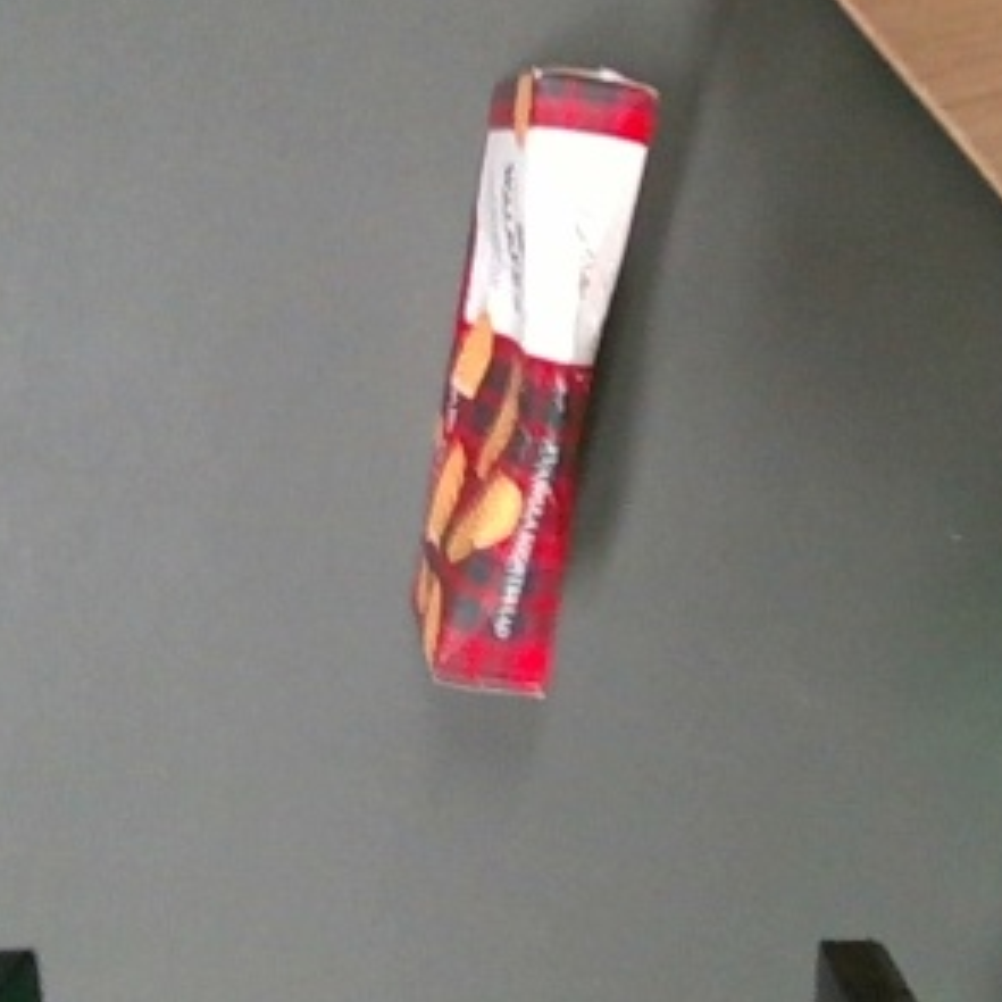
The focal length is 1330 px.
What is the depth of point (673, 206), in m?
0.540
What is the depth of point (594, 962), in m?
0.626
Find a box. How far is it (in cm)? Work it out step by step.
Location: (533, 383)
Opposite edges: (465, 685), (582, 69)
Size in the image = √((582 − 465)² + (685 − 69)²) = 627 px
Actual size ≈ 21.2 cm
Depth = focal length × actual size ÷ size in the image = 1330 × 21.2 ÷ 627 = 45.0 cm
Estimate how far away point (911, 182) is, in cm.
55.0
